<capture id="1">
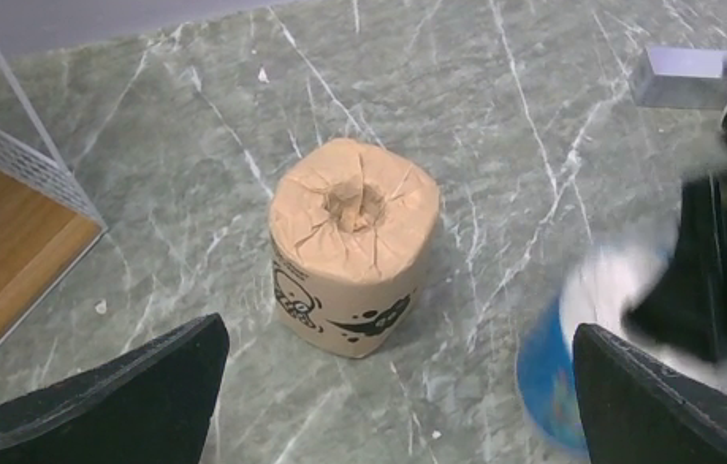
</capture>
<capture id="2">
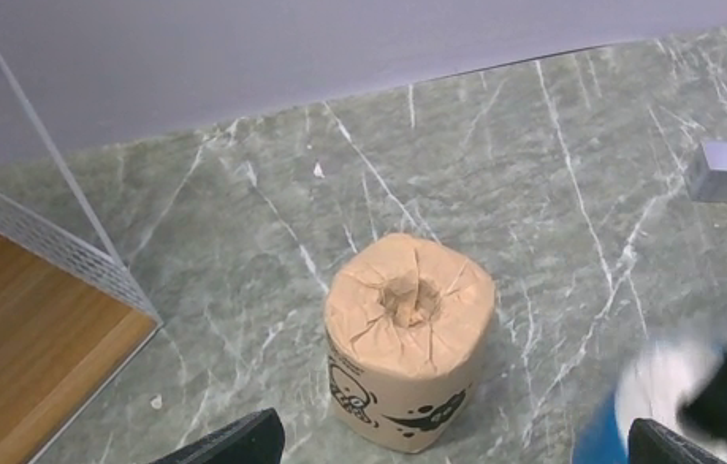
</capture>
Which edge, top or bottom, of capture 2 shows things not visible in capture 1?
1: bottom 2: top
2: top
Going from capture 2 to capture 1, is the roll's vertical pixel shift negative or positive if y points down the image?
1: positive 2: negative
2: negative
